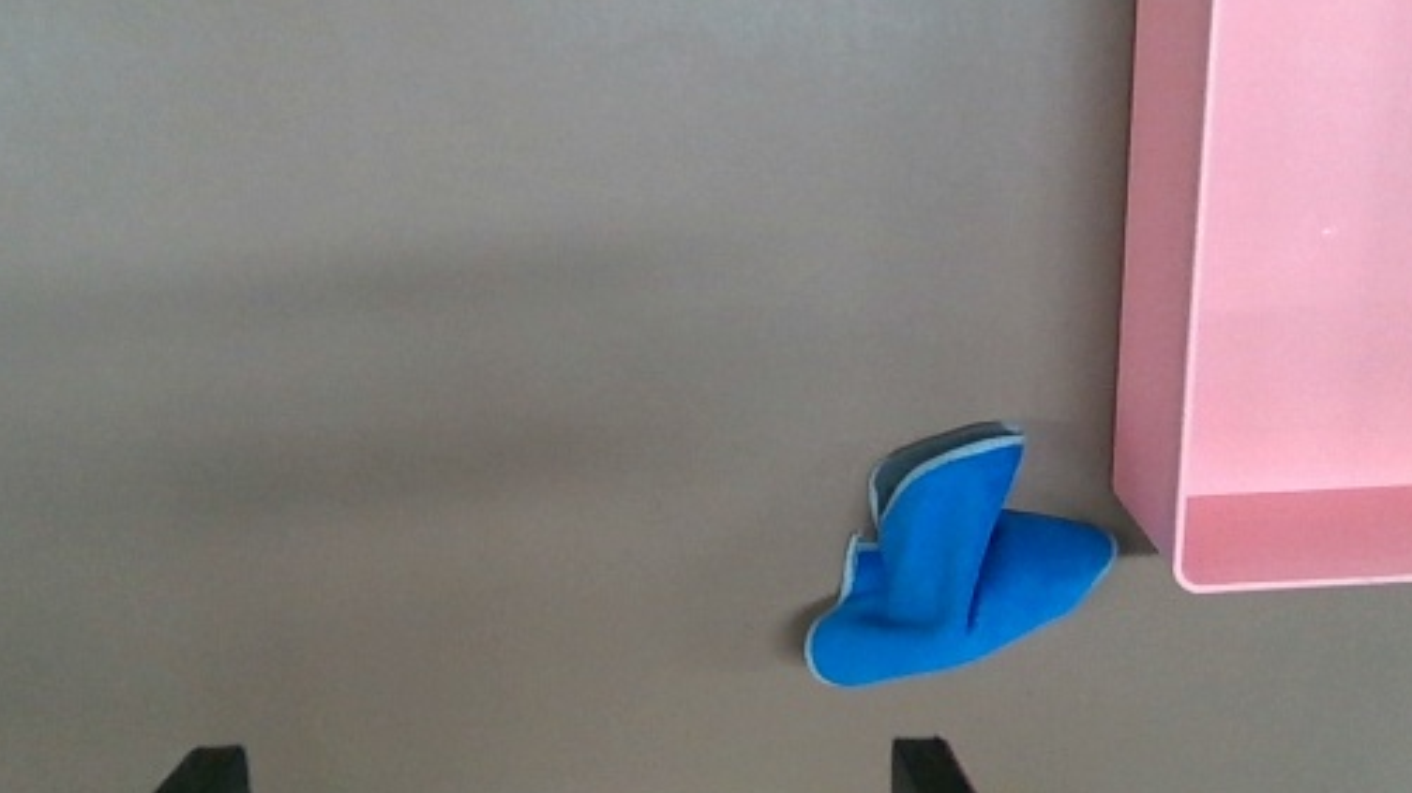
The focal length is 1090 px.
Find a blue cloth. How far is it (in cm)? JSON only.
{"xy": [957, 577], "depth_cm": 57.0}
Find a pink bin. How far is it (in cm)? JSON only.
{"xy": [1157, 243], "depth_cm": 55.2}
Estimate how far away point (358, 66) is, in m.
0.582
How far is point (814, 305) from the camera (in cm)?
61.3
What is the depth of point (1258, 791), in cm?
68.8
